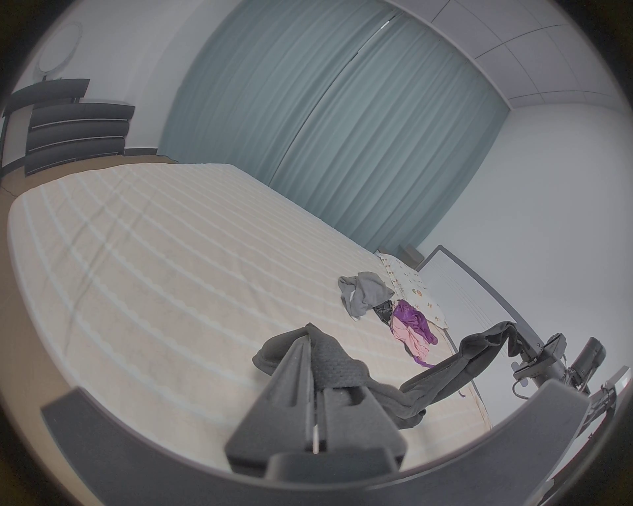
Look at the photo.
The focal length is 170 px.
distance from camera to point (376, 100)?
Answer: 117.5cm from the camera.
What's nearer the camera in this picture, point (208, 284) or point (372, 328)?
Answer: The nearer one is point (208, 284).
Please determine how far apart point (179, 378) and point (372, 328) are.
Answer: Approximately 58.9cm.
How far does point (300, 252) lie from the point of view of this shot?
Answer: About 73.1cm.
